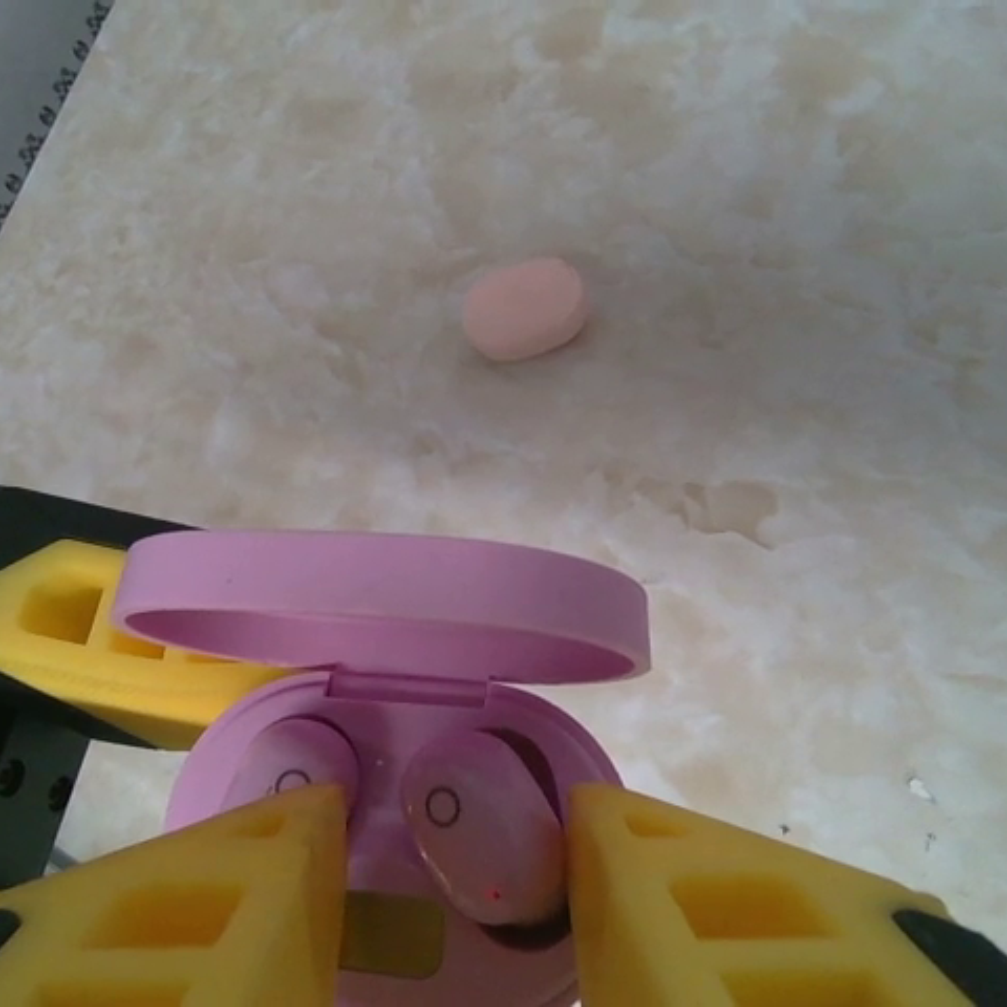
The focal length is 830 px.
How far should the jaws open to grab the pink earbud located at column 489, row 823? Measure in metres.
0.016

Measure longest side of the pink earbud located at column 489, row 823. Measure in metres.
0.024

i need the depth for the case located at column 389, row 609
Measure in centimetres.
8.7

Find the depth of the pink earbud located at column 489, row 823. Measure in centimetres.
9.3

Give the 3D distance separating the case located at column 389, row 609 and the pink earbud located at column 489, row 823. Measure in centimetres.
2.8

